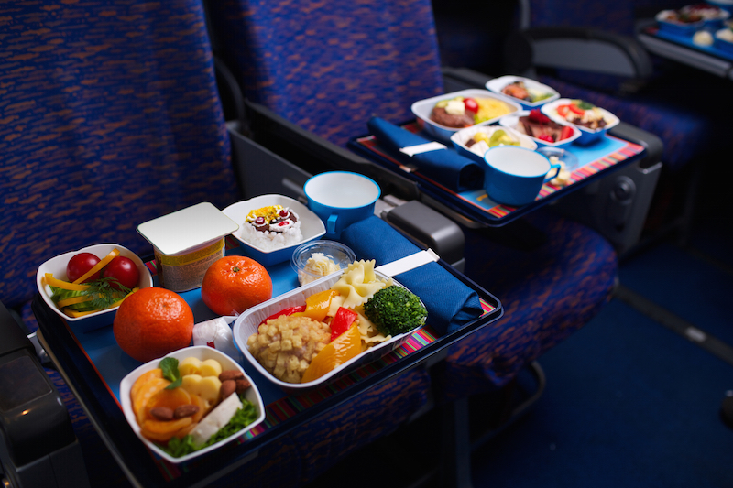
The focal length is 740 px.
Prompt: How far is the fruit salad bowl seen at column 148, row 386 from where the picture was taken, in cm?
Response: Approximately 58.4 centimeters.

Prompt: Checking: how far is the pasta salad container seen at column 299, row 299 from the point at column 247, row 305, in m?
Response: Straight line: 0.047 meters.

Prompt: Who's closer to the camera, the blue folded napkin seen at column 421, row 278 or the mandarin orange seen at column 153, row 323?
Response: Looks like the mandarin orange.

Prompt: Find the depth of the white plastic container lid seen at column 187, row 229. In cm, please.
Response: 70.2 centimeters or so.

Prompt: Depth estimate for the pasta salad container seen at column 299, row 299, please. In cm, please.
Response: The pasta salad container seen at column 299, row 299 sits about 68.3 centimeters away.

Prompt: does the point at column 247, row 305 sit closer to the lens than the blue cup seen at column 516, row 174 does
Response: Yes

